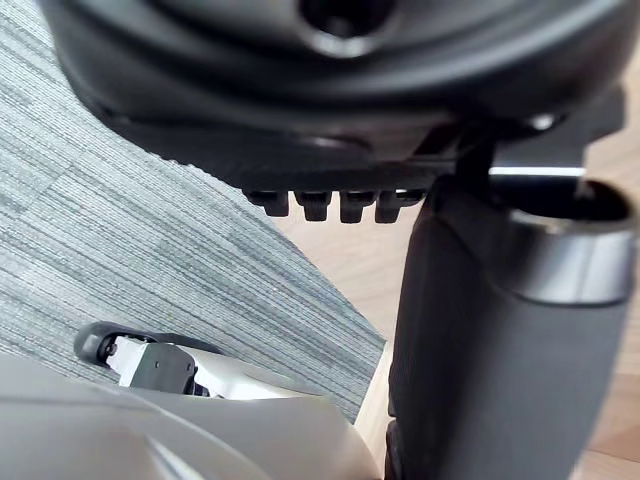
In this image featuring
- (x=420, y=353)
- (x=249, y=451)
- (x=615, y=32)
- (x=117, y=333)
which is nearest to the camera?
(x=615, y=32)

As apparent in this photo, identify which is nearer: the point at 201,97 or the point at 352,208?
the point at 201,97

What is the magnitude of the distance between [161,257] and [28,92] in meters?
0.297

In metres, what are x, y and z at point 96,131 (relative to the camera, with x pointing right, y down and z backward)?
(-0.353, -0.185, -0.443)

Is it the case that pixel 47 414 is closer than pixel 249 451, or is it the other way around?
pixel 47 414

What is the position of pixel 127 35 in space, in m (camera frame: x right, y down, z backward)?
(-0.024, -0.025, -0.034)

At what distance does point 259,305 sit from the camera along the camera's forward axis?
50.6cm

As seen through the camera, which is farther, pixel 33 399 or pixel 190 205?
pixel 190 205

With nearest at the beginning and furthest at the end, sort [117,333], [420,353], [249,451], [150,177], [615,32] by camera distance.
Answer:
[615,32] < [420,353] < [249,451] < [117,333] < [150,177]

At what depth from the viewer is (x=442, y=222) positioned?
48 millimetres

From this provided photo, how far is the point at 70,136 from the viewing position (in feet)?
1.404

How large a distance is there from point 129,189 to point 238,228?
0.166 meters

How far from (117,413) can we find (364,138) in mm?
78

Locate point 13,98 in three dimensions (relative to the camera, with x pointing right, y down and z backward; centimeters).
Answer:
(-45.0, -22.1, -40.5)

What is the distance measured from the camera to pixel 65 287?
40.2 centimetres

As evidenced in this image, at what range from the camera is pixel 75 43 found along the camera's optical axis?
36 millimetres

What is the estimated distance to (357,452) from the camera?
127 mm

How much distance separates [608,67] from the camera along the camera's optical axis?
0.035 metres

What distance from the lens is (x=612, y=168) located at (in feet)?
0.556

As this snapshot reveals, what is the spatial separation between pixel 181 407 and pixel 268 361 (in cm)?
44.7

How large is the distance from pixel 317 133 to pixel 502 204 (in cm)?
2.8

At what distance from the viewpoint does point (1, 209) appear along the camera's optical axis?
0.383 meters

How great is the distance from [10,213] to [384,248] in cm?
49.1
